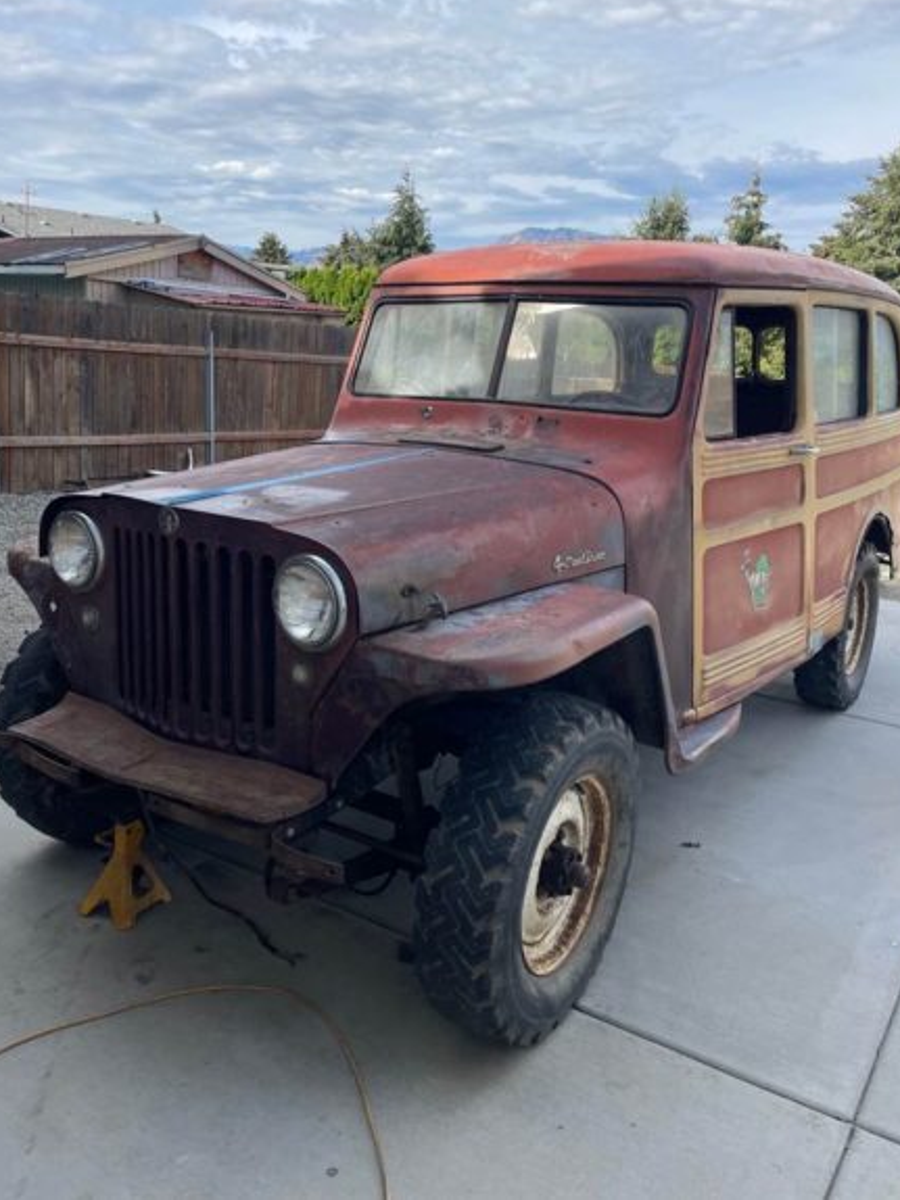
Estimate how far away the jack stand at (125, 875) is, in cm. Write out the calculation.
Endpoints: (137, 820), (94, 916)
Physical size ≈ 30.7 cm
Size in pixels = √((137 − 94)² + (916 − 820)²) = 105 px
Focal length ≈ 1030 px
Distance from the camera = focal length × physical size ÷ size in pixels = 1030 × 30.7 ÷ 105 = 301.2 cm
